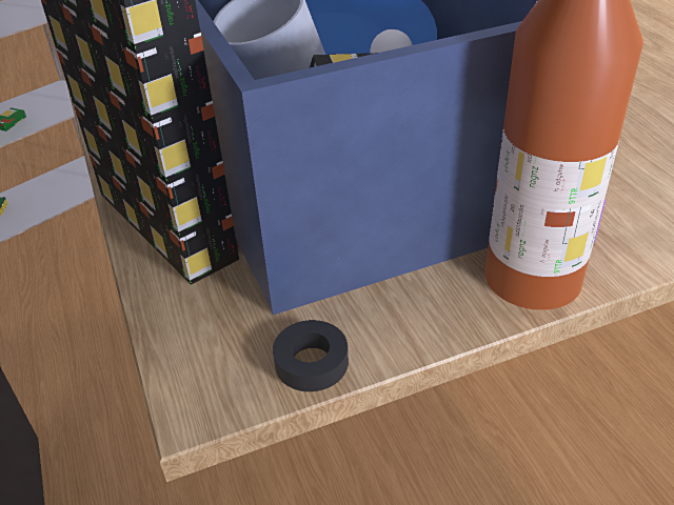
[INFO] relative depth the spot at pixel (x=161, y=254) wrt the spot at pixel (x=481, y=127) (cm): 10.3
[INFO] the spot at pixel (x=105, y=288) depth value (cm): 201.0
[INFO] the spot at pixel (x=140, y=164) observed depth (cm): 63.1
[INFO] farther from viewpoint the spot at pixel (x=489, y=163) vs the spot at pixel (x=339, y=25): spot at pixel (x=339, y=25)
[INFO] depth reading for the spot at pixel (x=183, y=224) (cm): 63.0
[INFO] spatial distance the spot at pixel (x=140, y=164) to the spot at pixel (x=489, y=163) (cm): 30.6
